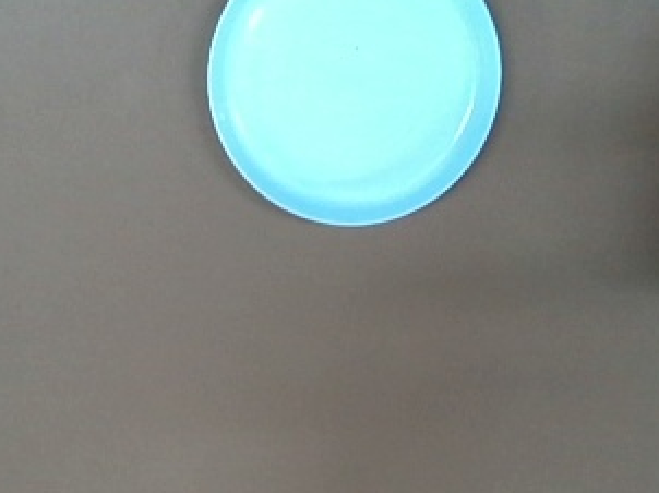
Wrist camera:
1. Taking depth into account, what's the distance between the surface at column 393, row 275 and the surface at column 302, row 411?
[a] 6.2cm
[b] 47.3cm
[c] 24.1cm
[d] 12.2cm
[d]
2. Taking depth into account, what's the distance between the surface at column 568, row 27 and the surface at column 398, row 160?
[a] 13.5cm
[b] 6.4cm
[a]
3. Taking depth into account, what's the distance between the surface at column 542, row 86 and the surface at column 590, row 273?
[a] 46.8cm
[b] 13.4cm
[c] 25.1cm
[b]
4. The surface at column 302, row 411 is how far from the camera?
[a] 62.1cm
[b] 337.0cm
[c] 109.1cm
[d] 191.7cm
[a]
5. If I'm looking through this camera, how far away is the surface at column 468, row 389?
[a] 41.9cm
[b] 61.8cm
[b]
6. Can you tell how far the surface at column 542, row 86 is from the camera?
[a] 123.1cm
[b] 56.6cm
[b]
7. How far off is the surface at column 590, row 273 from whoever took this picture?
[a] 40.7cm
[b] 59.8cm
[b]
